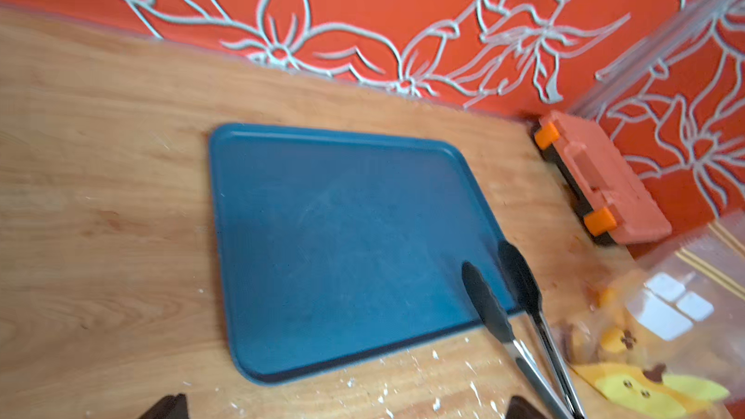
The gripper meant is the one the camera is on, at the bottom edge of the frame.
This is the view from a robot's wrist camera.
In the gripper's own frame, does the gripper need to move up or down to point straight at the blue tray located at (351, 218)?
Down.

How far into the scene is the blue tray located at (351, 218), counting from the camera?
14.6 inches.

